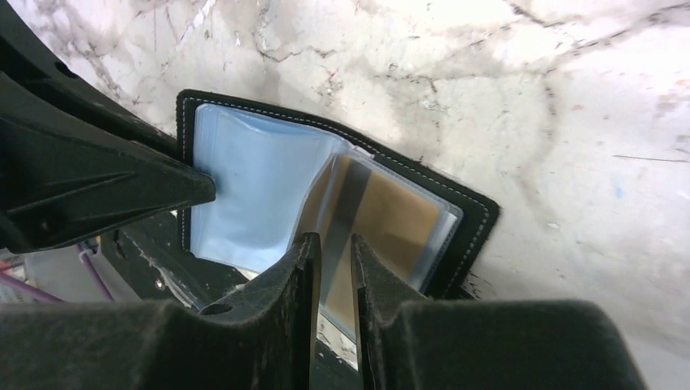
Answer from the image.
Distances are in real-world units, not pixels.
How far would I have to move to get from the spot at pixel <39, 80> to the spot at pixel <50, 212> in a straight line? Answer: The distance is about 5.7 centimetres.
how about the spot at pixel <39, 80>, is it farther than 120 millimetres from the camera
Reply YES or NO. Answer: YES
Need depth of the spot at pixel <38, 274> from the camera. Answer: Its depth is about 62.6 centimetres.
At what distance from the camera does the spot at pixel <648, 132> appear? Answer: About 10.6 centimetres from the camera.
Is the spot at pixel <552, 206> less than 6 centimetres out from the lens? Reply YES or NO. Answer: NO
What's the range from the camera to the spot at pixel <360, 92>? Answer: About 16.3 centimetres from the camera.
